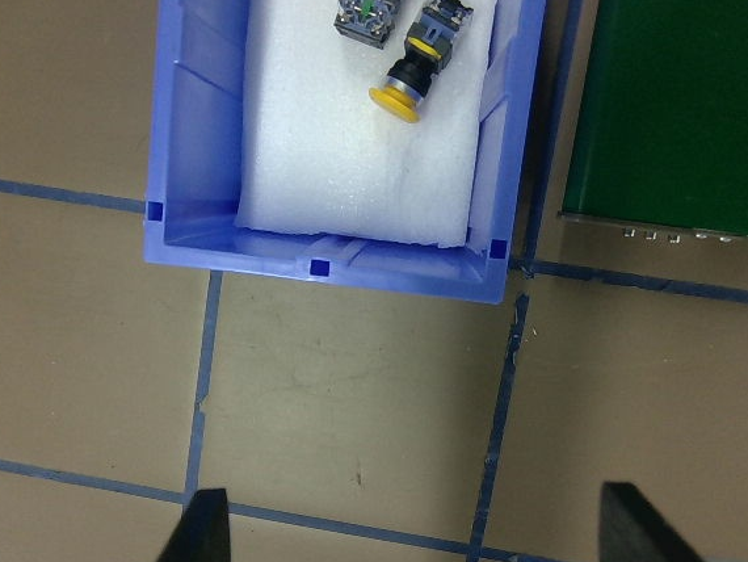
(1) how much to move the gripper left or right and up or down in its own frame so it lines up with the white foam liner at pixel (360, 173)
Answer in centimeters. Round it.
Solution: left: 2 centimeters and up: 10 centimeters
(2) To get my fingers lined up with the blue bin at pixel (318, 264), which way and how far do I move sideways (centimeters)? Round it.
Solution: left: 4 centimeters
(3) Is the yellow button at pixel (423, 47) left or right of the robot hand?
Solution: right
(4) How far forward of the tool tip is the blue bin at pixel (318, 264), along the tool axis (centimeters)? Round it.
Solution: approximately 18 centimeters
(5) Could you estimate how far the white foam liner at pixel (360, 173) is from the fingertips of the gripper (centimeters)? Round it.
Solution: approximately 30 centimeters
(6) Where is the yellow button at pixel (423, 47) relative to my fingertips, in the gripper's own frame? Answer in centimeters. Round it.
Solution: right: 2 centimeters, up: 18 centimeters and forward: 25 centimeters
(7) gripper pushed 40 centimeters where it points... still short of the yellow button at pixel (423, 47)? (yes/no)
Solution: no
